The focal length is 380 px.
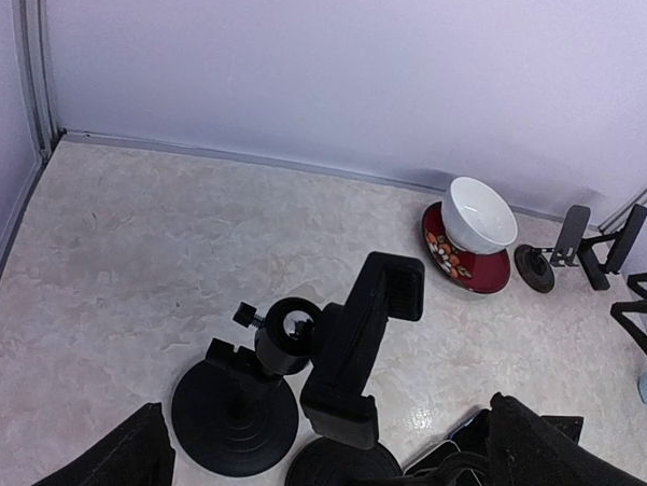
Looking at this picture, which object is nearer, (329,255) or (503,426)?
(503,426)

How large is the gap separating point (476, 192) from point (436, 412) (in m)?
0.32

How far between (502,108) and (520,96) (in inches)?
1.35

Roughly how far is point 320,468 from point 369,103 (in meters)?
0.43

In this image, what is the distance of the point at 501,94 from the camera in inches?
18.78

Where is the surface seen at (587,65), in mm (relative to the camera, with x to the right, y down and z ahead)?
(396, -265, 431)

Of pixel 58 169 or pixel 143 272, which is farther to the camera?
pixel 58 169

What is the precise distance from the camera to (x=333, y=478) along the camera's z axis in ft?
0.96

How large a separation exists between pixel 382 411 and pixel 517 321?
26.4 centimetres

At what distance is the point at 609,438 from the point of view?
0.42 metres

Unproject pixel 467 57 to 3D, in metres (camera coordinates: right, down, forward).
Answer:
(0.187, -0.239, 0.428)

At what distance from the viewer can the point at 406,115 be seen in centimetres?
50.1

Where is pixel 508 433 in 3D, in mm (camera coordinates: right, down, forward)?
(48, 50, 83)

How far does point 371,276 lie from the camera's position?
148 millimetres

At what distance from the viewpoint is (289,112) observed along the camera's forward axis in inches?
18.88

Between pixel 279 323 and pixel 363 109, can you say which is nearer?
pixel 279 323

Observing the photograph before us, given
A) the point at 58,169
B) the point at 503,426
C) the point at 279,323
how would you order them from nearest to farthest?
the point at 503,426 → the point at 279,323 → the point at 58,169

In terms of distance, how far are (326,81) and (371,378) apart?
1.153 ft

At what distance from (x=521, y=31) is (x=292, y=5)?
0.29 meters

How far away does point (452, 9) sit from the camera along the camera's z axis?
0.37 meters

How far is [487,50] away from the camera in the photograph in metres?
0.42

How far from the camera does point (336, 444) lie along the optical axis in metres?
0.31

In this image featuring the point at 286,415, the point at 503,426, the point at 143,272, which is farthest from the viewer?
the point at 143,272
